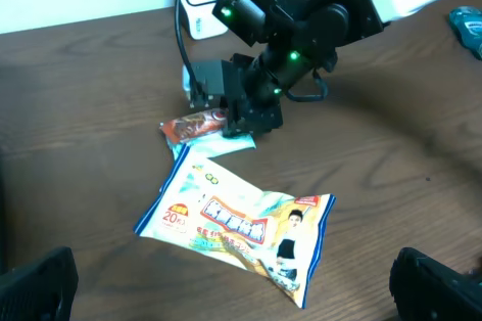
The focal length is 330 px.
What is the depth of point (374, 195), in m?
0.480
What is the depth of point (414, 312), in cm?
8.5
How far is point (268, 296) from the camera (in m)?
0.384
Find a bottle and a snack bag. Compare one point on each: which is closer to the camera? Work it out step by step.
Bottle: pixel (479, 37), depth: about 70.5 cm
Snack bag: pixel (254, 228), depth: about 39.7 cm
Comparison: 39.7 < 70.5
Closer: snack bag
